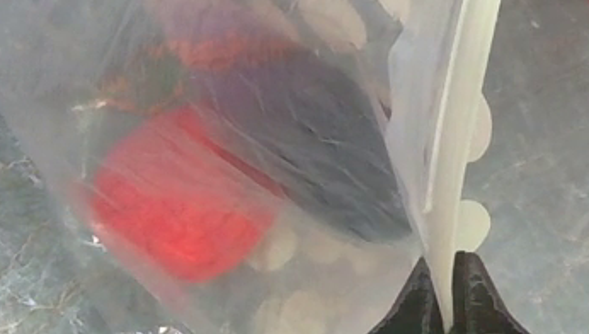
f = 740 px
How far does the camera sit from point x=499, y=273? Somewhere near 36.7 cm.
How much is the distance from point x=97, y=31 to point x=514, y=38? Approximately 20.0 cm.
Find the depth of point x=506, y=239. About 36.9 cm.
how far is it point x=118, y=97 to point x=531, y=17 My estimate is 21.0 cm.
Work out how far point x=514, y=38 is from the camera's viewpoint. The camera is 37.6 cm from point x=514, y=38.
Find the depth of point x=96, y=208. 33.3 cm from the camera.
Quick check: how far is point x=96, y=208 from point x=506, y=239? Roughly 19.4 cm in a straight line.
